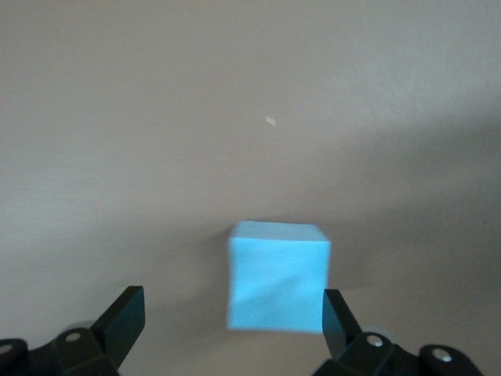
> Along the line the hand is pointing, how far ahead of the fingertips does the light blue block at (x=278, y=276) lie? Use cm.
2.5 cm
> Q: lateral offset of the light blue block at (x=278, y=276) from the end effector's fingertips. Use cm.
right: 2.6 cm
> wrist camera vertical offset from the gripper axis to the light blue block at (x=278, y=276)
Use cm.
up: 0.7 cm
